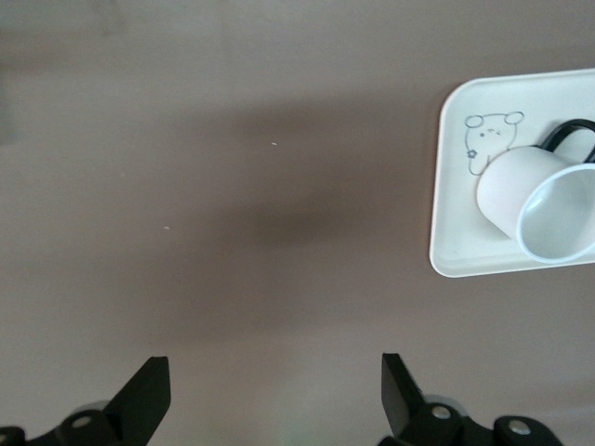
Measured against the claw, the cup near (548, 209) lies right.
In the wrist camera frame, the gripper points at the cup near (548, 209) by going up.
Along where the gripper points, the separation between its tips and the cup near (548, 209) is twenty-three centimetres.
